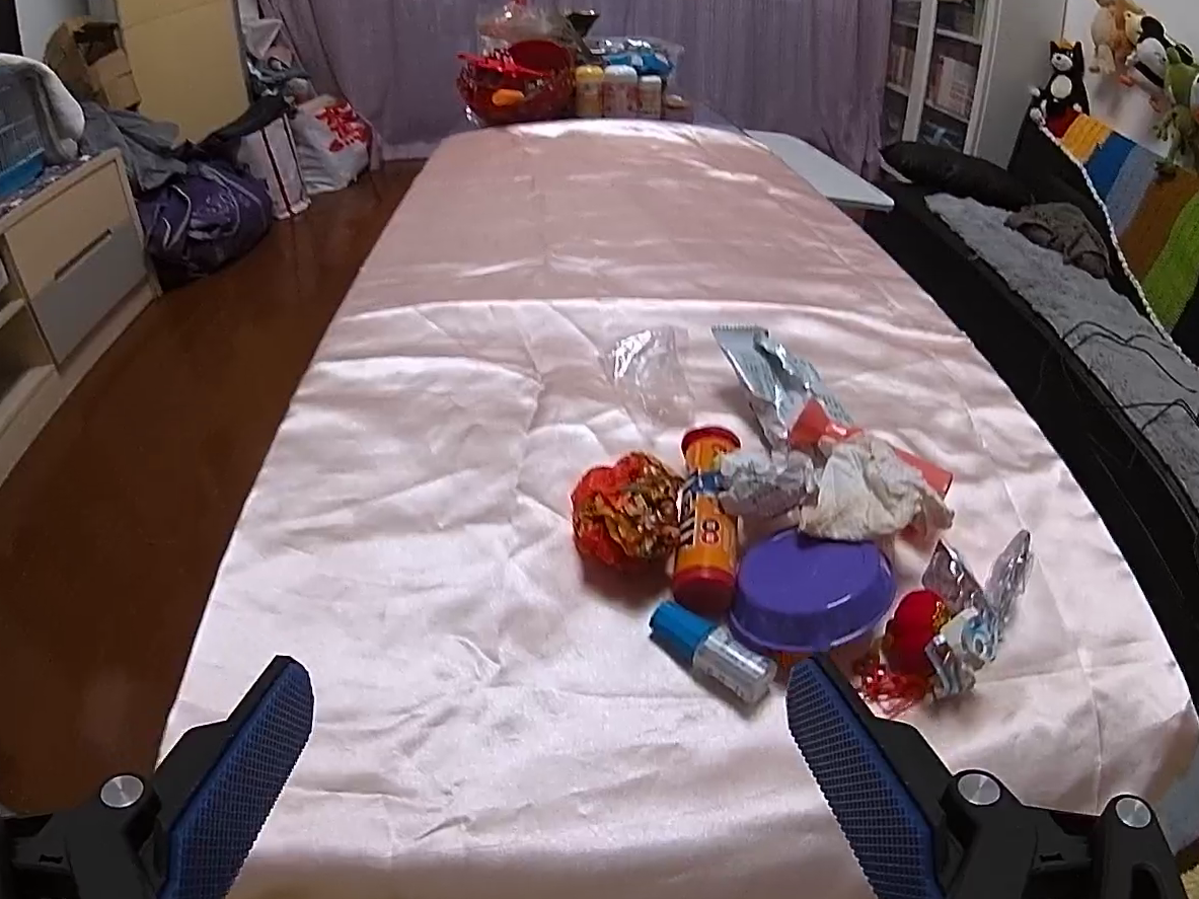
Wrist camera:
Suppose you trimmed away the right half of the picture. Would most of the crumpled white tissue remain? no
Suppose I mirror this picture across its vertical axis. Would the purple bowl seen at [811, 592] then appear on the left or right? left
Seen from the camera, does reaching the red-gold wrapper ball from its left put the hand between the crumpled white tissue and the red-gold wrapper ball? no
